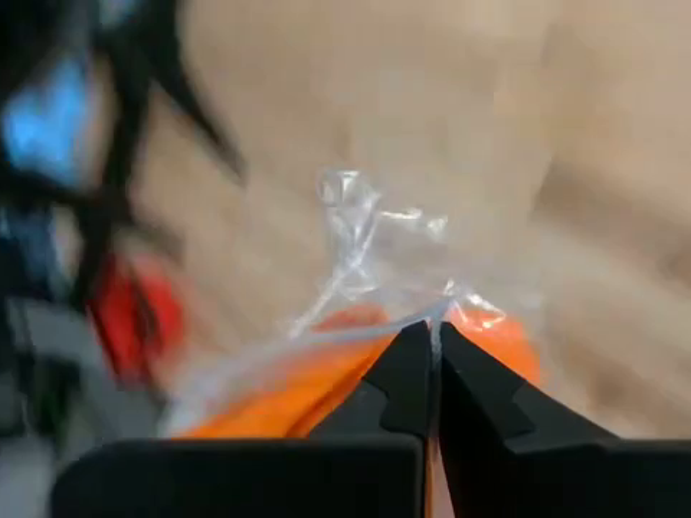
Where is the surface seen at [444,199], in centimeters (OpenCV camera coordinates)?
(8.1, -4.9, 37.8)

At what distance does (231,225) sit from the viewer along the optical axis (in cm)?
55.3

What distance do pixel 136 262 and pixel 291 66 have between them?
369 mm

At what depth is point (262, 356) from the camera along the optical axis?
51.0 centimetres

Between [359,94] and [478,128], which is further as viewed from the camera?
[359,94]

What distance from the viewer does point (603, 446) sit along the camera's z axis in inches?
1.36

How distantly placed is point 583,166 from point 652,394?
157 mm

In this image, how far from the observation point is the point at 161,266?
2.113 feet

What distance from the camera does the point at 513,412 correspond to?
2.50 inches

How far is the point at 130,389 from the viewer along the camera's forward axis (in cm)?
60.3

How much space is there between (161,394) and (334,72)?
0.461 m

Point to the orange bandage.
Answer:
[349, 353]

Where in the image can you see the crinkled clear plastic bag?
(379, 236)

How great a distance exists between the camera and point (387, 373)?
0.256 feet

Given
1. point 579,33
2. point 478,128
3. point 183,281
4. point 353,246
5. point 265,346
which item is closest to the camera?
point 579,33

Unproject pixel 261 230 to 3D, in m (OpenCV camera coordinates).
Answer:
(-0.090, -0.030, 0.520)

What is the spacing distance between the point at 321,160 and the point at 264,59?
5.98 inches

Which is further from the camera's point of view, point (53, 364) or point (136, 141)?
point (53, 364)

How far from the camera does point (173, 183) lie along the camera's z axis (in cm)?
63.2
